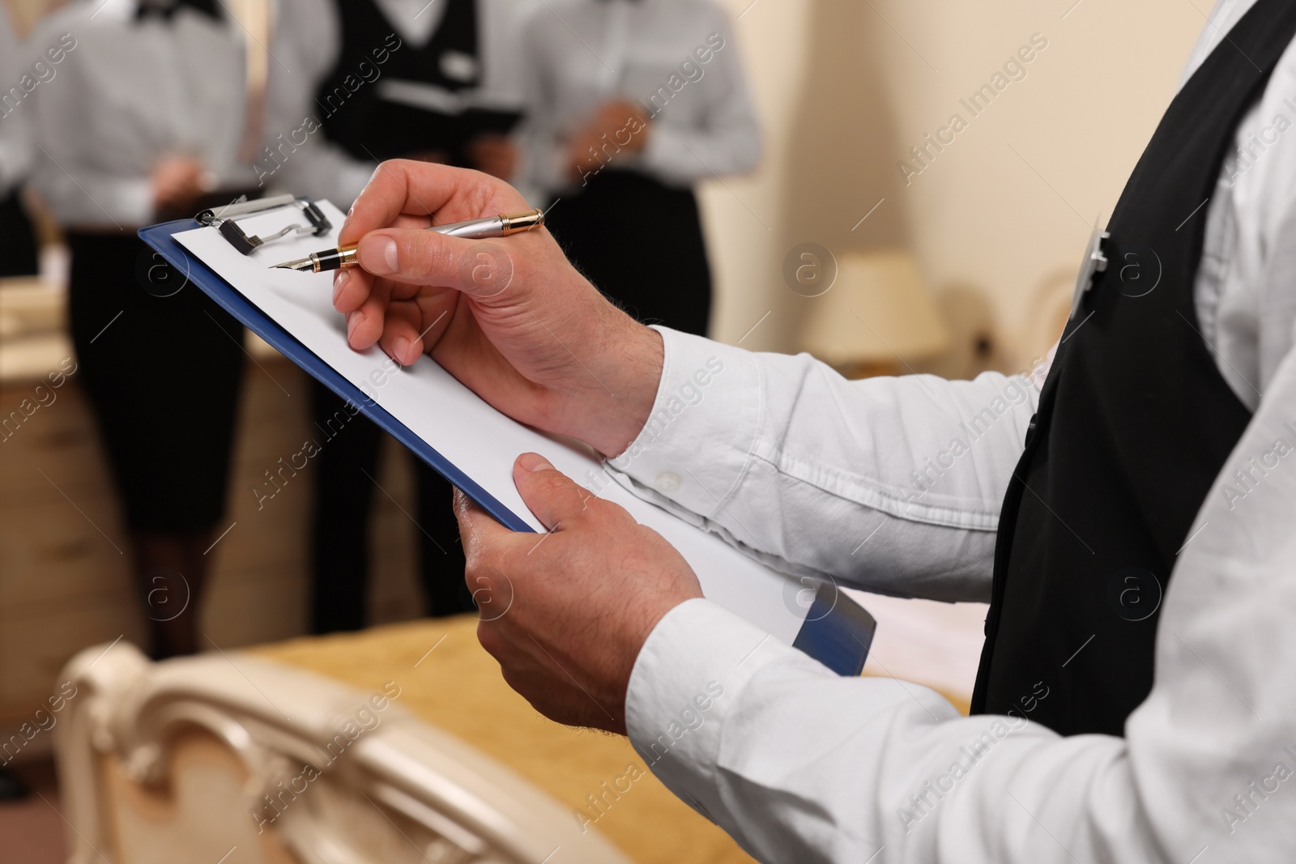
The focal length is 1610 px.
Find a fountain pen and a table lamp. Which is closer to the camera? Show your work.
Fountain pen: at (453, 228), depth ≈ 75.7 cm
Table lamp: at (875, 317), depth ≈ 229.0 cm
Compare the depths: 75.7 < 229.0
Closer: fountain pen
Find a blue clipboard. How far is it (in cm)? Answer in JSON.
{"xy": [823, 618], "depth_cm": 75.6}
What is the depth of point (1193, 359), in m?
0.600
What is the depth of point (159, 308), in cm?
188.7
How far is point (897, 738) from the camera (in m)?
0.596
